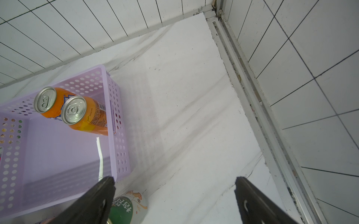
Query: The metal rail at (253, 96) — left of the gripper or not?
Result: no
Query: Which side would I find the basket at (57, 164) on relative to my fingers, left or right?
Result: left
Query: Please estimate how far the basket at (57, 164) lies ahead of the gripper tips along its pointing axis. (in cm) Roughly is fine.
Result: 17
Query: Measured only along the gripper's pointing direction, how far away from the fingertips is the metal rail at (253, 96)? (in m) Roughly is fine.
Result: 0.24
